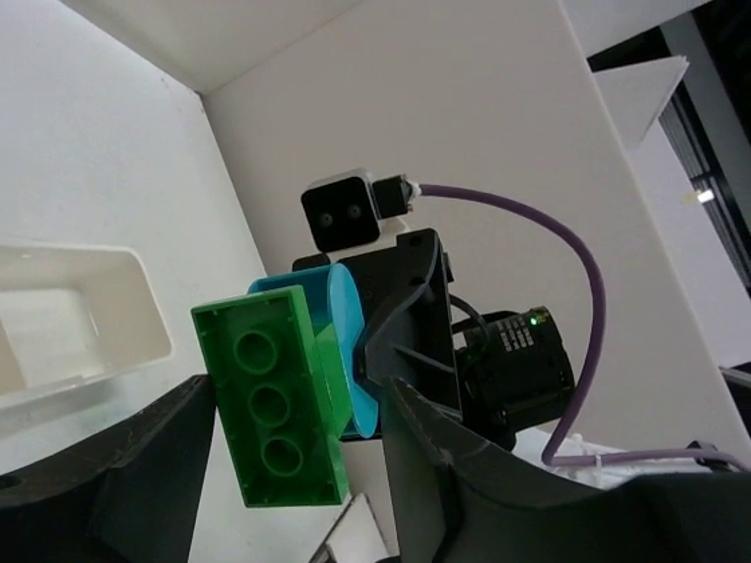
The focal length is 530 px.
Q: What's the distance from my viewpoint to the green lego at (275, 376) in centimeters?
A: 14.8cm
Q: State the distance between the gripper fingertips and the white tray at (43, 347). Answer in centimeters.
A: 30.5cm
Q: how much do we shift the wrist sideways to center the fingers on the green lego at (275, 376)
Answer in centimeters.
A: 0.8cm left
